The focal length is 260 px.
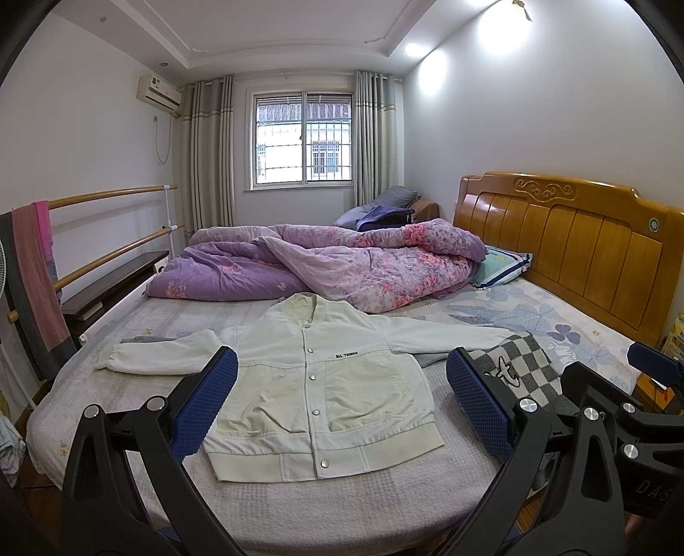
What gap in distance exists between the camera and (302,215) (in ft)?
10.54

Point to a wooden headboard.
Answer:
(577, 248)

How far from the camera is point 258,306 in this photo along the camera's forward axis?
3.078 ft

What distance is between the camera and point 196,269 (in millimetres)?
1055

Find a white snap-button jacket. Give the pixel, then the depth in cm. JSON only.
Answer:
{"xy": [325, 385], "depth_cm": 55.2}

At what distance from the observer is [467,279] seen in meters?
1.10

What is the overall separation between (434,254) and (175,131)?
3330 millimetres

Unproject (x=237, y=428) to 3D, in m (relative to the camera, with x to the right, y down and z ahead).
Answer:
(-0.206, 0.298, 0.407)

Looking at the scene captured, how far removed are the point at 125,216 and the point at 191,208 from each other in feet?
3.79

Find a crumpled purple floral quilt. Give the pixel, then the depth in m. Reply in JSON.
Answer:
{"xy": [342, 265], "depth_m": 1.035}

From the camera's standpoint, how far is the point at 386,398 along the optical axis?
50.8cm

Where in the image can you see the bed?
(299, 505)

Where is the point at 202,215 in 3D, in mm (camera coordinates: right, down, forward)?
(-1777, -735, 2883)

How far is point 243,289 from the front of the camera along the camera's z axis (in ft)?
3.20

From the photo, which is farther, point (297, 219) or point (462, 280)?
point (297, 219)

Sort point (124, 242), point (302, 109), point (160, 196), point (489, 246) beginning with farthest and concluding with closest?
point (302, 109)
point (160, 196)
point (124, 242)
point (489, 246)

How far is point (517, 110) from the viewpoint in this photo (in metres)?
1.10

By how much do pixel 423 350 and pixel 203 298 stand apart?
2.780 ft

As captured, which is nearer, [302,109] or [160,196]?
[160,196]

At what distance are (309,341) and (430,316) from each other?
44.2cm

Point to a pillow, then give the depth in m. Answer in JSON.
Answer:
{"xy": [500, 265], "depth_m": 1.129}

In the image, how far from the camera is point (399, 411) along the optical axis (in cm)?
46.5
